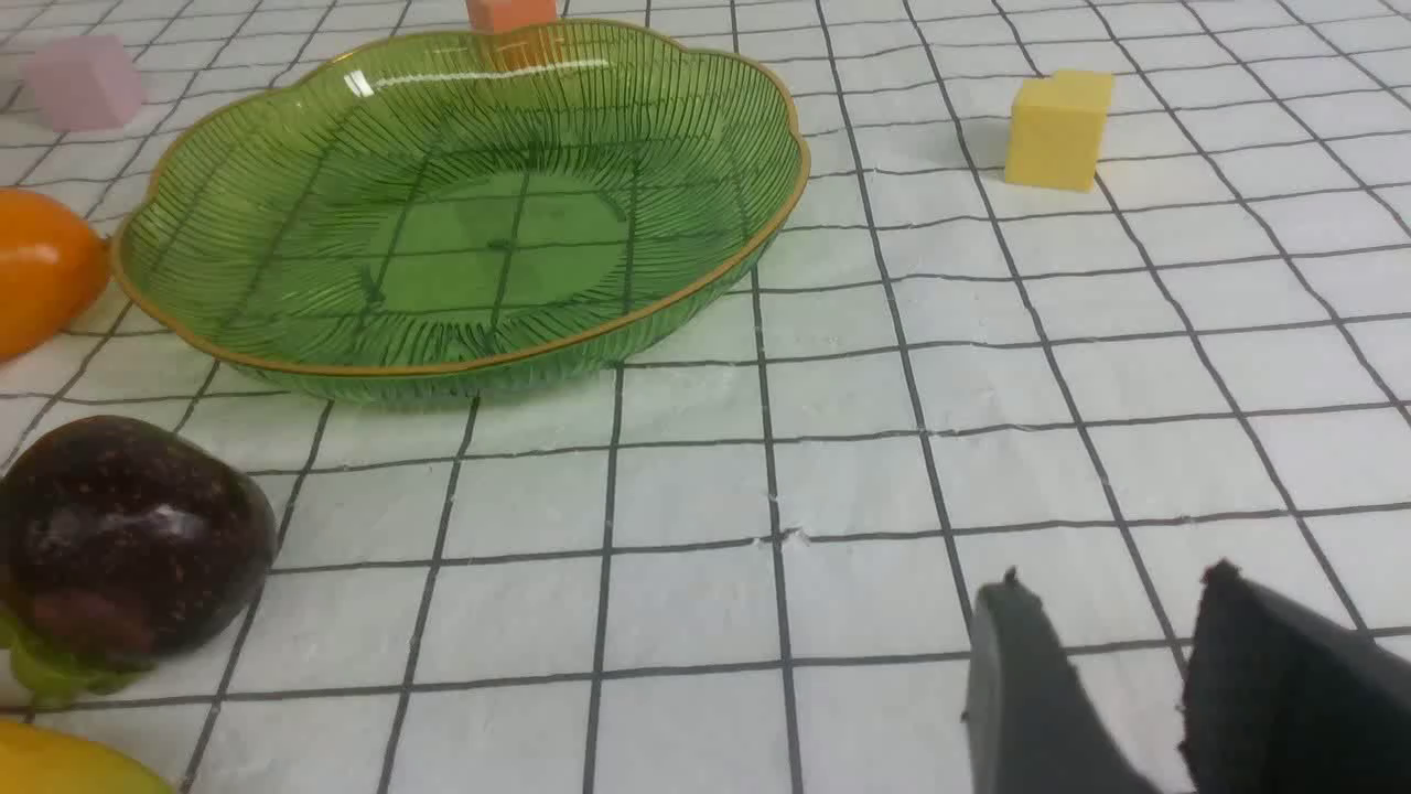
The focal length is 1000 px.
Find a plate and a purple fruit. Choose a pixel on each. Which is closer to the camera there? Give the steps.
Plate: pixel (462, 208), depth ≈ 42.1 cm
Purple fruit: pixel (128, 540), depth ≈ 23.2 cm
Compare the depths: 23.2 < 42.1
Closer: purple fruit
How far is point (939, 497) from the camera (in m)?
0.285
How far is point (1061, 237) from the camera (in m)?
0.379
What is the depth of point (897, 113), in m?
0.463
